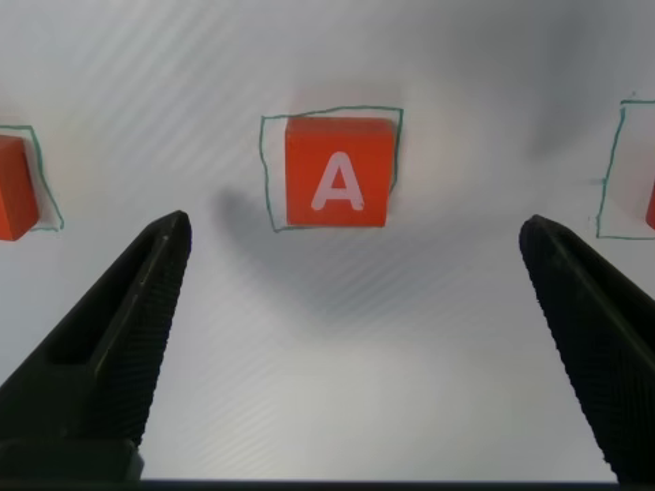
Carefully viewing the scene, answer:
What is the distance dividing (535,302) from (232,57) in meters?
0.137

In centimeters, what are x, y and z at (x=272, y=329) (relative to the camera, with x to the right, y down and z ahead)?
(-2.2, 3.3, 17.4)

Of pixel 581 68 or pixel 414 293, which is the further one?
pixel 414 293

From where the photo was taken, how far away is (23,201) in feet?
0.445

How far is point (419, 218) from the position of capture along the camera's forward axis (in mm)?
149

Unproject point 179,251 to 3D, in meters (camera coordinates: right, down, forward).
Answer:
(-0.040, 0.002, 0.117)

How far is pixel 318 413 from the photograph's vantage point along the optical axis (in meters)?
0.201

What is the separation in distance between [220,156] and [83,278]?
0.240 ft

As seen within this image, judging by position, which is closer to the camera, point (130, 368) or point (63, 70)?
point (130, 368)

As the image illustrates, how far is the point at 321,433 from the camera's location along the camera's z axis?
0.208m

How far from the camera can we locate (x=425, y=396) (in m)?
0.196

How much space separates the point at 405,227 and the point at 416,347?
5.7 centimetres

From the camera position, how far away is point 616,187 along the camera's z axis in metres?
0.144

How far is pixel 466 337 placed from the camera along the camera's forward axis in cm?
17.8

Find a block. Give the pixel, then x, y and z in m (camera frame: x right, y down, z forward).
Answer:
(335, 171), at (0.002, -0.021, 0.124)

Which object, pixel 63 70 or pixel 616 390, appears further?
pixel 63 70

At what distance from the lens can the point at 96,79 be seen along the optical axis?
123mm
